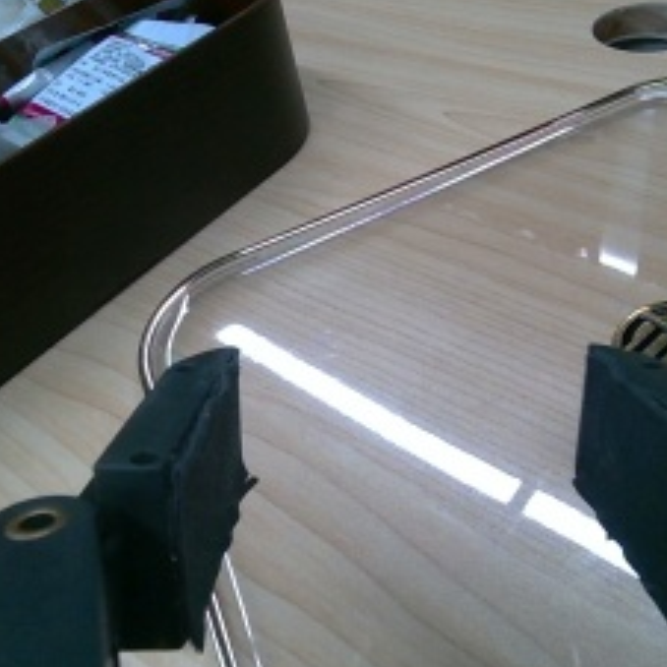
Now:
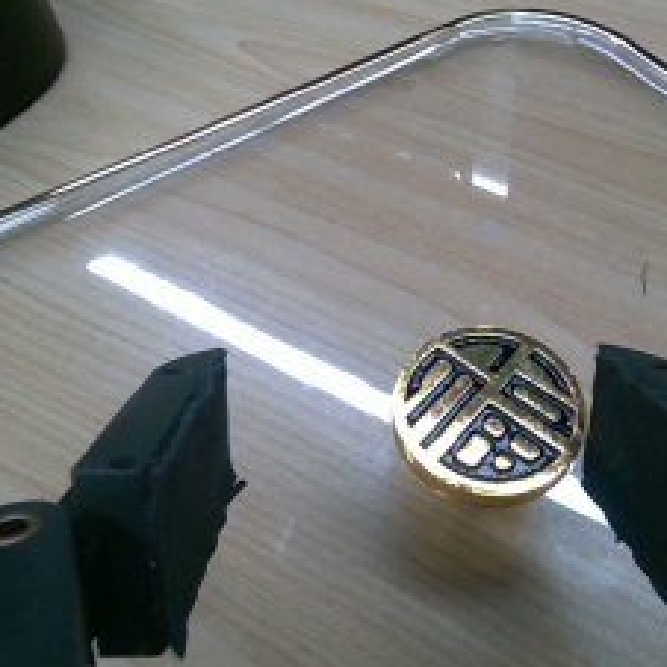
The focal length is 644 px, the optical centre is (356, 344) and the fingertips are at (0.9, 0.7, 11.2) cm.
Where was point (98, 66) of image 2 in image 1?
[335, 133]
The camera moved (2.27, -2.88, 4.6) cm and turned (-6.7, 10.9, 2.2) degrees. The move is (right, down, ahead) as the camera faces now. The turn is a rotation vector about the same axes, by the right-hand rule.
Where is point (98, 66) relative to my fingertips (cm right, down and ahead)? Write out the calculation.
Match in image 1: (335, 133)
Lens distortion: small
With the camera's turn undone = (335, 133) rotated by (6.7, -10.9, -2.2) degrees = (196, 42)
Shift in x = 196 - 98 = 98 px
Pixels from centre = 196 - 356 = -160 px
Depth = (focal length * move right - pixels from centre * move ahead) / shift = (644 * 2.27 - (-160) * 4.6) / 98 = (1461.88 - (-736)) / 98 = 2197.88 / 98 = 22.4 cm
Right of the camera = (x - centre x) * depth / focal length = (98 - 356) * 22.4 / 644 = -9.0 cm
Down from the camera = (y - centre y) * depth / focal length = (66 - 344) * 22.4 / 644 = -9.7 cm
From the fingertips = (right, down, depth) - fingertips = (-9.0, -9.7, 22.4) - (0.9, 0.7, 11.2) = (-9.9, -10.4, 11.2) cm
Is that point where the fingertips would close? no
